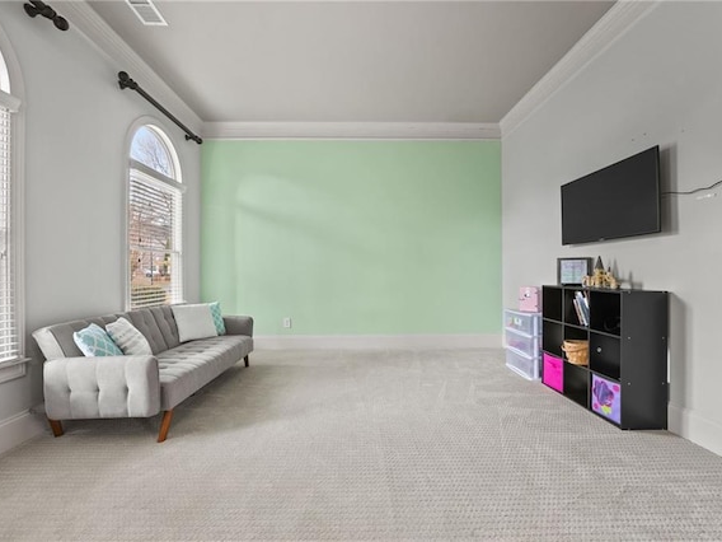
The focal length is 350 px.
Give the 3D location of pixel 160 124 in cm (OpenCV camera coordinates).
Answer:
(-214, -157, 371)

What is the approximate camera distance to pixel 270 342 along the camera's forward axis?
4670 mm

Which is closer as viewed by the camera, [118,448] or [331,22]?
[118,448]

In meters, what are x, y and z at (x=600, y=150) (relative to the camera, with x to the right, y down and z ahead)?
(1.97, -0.99, 2.92)

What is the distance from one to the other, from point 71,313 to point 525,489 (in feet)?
10.2

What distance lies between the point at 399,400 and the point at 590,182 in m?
2.38

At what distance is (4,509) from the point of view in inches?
59.6

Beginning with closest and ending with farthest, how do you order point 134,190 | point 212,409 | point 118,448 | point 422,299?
point 118,448 < point 212,409 < point 134,190 < point 422,299

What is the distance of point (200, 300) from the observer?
182 inches

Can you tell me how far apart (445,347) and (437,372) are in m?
1.13

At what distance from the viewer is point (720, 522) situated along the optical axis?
1.46 metres

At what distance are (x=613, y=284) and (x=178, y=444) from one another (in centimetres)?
320

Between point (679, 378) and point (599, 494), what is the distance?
1133mm

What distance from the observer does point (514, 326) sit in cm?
383

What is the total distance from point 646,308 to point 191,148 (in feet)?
16.1

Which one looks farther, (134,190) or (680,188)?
(134,190)

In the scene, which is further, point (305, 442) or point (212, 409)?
point (212, 409)

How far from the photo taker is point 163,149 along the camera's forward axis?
399cm

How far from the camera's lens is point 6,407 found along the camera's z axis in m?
2.05

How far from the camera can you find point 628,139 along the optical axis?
2.63 m

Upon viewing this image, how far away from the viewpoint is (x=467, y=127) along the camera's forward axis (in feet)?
15.5

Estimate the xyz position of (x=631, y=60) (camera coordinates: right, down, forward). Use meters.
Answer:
(1.98, -1.54, 2.59)

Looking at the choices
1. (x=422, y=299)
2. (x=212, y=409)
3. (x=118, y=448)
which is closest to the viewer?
(x=118, y=448)
